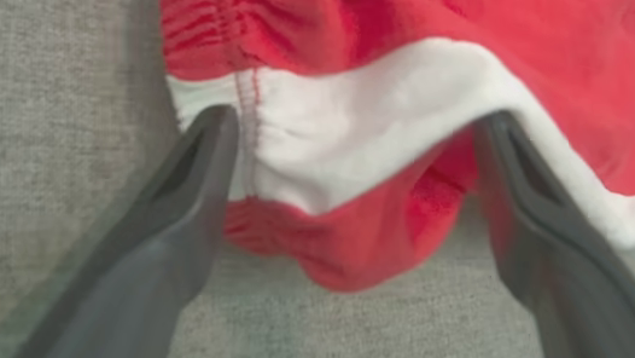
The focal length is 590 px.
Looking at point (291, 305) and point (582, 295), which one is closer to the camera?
point (582, 295)

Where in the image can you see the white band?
[349,125]

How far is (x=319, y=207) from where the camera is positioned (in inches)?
4.33

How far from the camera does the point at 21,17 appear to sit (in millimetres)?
104

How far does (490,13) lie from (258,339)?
0.086 metres

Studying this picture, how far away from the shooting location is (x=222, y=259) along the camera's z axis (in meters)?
0.123

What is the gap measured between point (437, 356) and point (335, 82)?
0.085m

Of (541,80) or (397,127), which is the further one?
(541,80)

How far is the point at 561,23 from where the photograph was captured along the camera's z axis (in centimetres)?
13.8

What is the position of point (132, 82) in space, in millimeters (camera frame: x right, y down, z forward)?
(-36, -19, 115)

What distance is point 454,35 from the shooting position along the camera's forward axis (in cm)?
10.7

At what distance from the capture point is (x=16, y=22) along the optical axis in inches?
4.05

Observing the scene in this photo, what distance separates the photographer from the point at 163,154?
0.387ft

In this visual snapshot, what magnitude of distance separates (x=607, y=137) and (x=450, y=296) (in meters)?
0.059

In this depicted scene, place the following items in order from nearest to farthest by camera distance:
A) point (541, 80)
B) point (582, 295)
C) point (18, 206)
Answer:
point (582, 295), point (18, 206), point (541, 80)

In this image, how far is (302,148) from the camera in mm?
109

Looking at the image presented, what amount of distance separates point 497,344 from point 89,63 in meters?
0.136

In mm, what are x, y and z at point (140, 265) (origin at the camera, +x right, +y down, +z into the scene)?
(-22, 11, 78)
